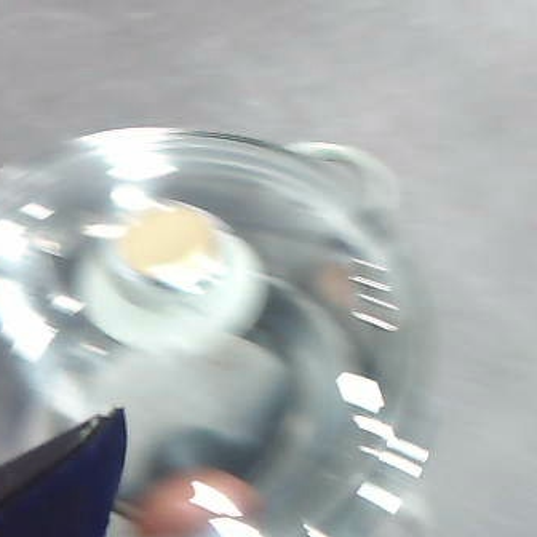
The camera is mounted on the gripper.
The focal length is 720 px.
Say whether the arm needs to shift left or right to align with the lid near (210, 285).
Left
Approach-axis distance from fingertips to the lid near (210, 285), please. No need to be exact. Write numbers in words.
Seven inches
